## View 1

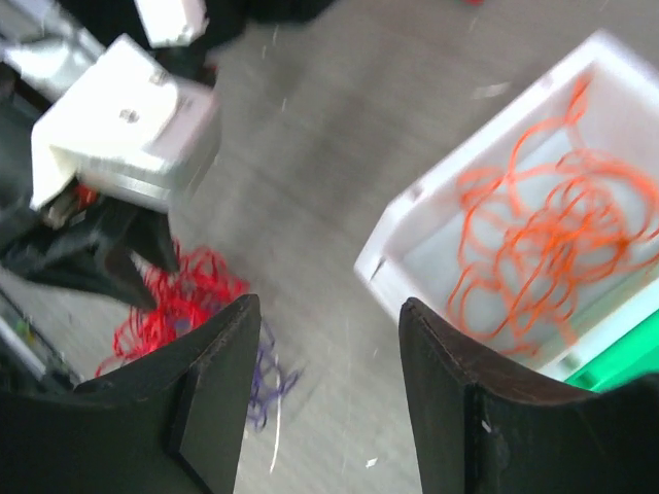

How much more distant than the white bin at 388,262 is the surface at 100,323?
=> around 10.9 cm
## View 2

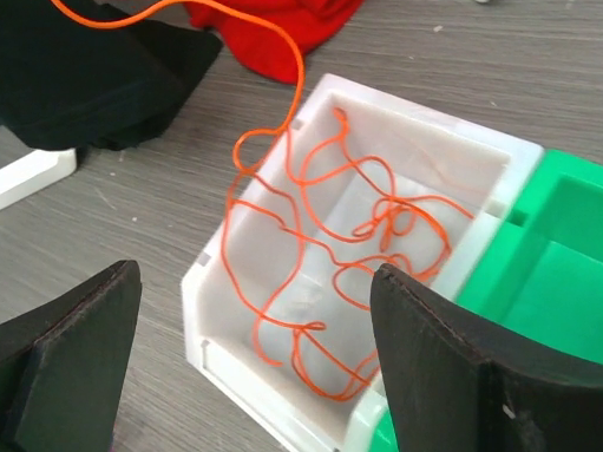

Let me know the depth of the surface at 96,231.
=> around 40.9 cm
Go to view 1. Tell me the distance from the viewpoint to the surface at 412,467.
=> around 28.6 cm
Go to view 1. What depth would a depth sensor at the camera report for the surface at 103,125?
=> around 14.9 cm
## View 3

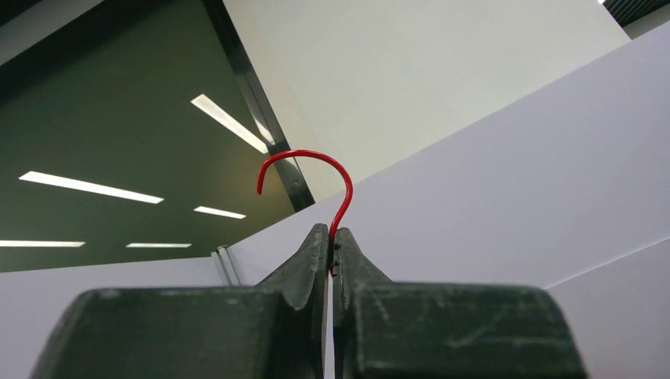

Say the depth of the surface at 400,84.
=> around 86.3 cm
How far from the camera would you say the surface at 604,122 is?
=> around 66.9 cm
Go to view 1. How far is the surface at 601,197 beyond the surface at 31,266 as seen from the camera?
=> around 6.1 cm
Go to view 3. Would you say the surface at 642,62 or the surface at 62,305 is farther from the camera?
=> the surface at 642,62
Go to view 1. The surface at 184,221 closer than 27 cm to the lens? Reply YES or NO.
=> NO
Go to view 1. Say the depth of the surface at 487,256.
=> around 29.3 cm
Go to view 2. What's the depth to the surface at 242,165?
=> around 37.5 cm
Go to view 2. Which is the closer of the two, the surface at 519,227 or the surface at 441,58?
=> the surface at 519,227
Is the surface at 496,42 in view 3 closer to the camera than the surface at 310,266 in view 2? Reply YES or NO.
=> NO
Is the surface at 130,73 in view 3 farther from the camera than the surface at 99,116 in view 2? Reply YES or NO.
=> YES
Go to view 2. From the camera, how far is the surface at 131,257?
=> around 38.6 cm
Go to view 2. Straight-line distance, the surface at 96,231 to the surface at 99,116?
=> around 17.8 cm
